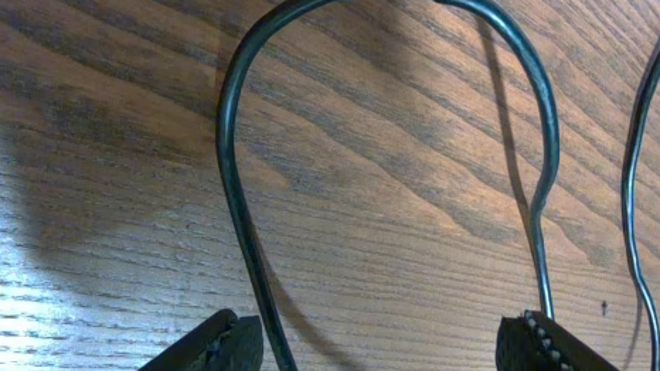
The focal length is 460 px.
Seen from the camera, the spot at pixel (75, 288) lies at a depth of 12.4cm.
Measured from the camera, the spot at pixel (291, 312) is 15.2cm away.
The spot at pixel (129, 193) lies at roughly 12.3cm from the camera.
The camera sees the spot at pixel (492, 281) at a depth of 18.9cm.
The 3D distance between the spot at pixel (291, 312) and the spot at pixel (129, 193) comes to 6.2cm.
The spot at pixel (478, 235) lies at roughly 17.9cm from the camera.
